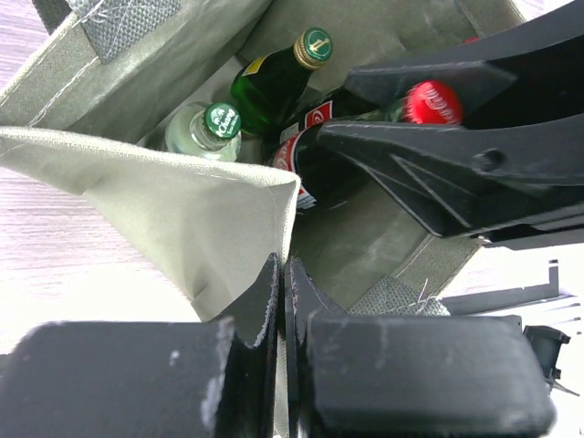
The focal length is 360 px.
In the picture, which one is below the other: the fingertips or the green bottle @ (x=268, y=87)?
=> The fingertips.
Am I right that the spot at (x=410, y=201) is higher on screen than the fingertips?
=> Yes.
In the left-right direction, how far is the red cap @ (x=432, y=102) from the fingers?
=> Right 6 cm.
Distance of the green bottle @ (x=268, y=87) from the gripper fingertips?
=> 22 cm.
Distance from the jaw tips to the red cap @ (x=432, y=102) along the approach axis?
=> 5 cm.
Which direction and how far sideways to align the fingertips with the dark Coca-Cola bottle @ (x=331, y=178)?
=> Right 3 cm.
